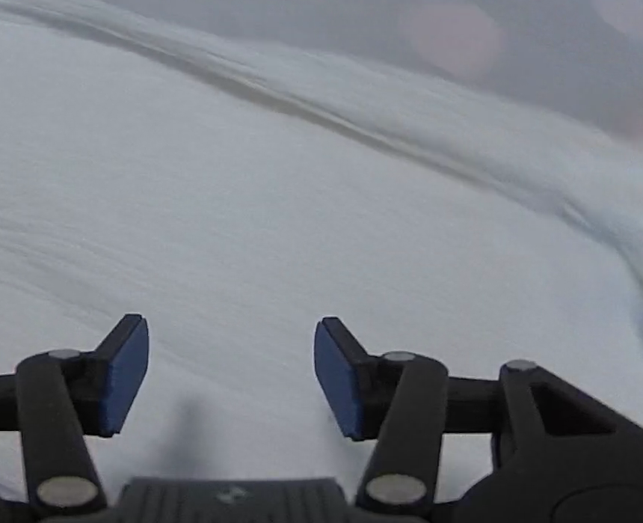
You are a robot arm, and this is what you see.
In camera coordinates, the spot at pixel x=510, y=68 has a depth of 361 millimetres.
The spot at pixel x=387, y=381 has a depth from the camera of 104 millimetres.
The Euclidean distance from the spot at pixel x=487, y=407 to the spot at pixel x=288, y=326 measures 185 millimetres.
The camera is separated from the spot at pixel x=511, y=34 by 375 millimetres.
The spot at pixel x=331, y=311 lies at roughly 280 millimetres from the camera.
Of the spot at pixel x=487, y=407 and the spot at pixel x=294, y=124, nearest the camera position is the spot at pixel x=487, y=407.
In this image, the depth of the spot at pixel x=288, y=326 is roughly 273 millimetres.
